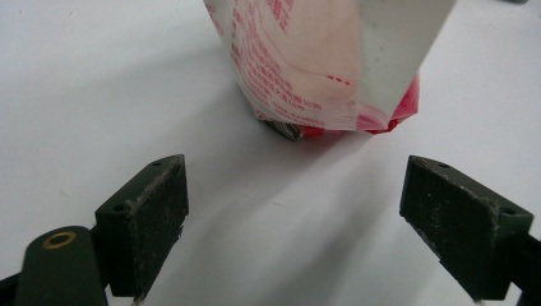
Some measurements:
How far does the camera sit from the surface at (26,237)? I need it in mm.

Approximately 112 mm.

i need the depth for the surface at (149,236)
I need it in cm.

Approximately 7.2 cm.

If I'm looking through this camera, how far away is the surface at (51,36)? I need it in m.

Approximately 0.171 m.

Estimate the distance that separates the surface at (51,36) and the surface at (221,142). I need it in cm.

Approximately 13.3 cm.

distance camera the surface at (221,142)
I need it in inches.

Approximately 5.6 in.

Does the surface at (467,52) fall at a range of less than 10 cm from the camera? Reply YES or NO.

NO.

